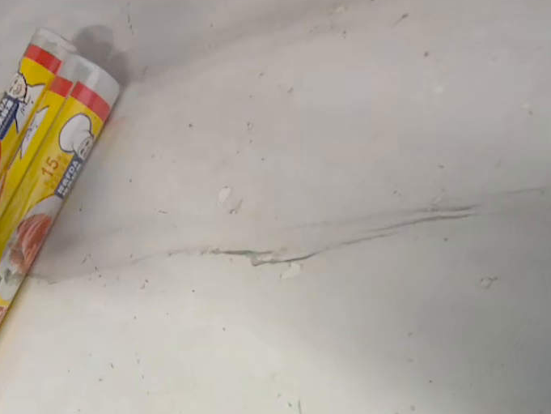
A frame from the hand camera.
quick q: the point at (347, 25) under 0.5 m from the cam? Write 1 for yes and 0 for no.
1
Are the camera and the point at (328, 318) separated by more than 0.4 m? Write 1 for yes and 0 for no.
0
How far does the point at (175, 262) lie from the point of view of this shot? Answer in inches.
around 11.4 in
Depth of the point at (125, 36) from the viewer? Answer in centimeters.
around 36.8 cm
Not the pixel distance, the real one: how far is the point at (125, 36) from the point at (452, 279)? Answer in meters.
around 0.252 m
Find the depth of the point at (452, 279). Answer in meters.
around 0.244 m
